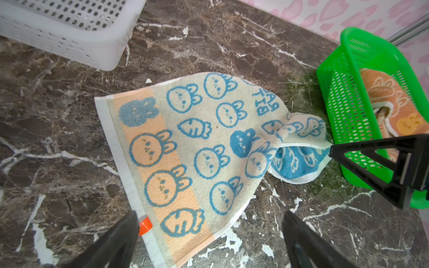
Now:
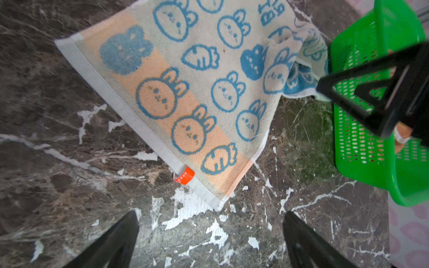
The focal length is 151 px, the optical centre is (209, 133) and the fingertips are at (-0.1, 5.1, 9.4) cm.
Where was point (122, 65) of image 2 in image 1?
[130, 120]
